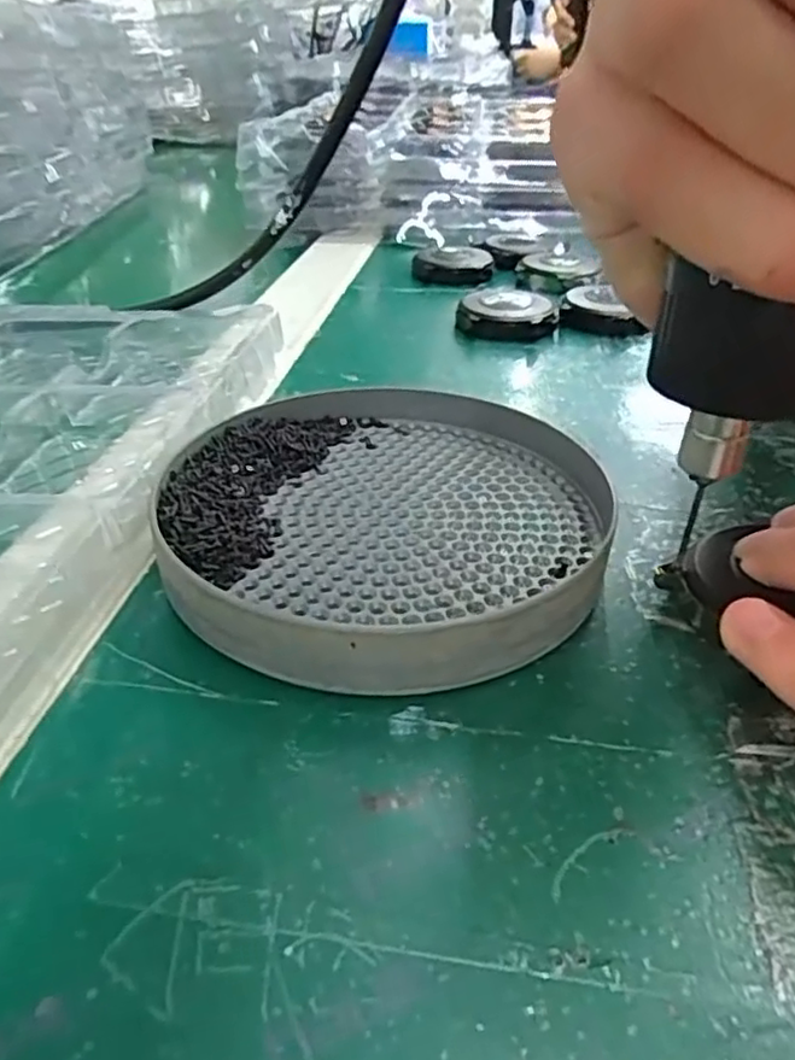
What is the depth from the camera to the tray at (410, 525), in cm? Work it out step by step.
Edge pixels: (153, 540), (613, 540)
Physical size parallel to the image plane: about 12.0 cm
Size in the image = 613 - 153 = 460 px
Focal length: about 740 px
Distance from the camera = focal length * physical size / size in the image = 740 * 12.0 / 460 = 19.3 cm
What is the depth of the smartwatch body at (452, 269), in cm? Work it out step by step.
Edge pixels: (411, 266), (494, 266)
Physical size parallel to the image plane: about 4.6 cm
Size in the image = 494 - 411 = 83 px
Distance from the camera = focal length * physical size / size in the image = 740 * 4.6 / 83 = 41.0 cm
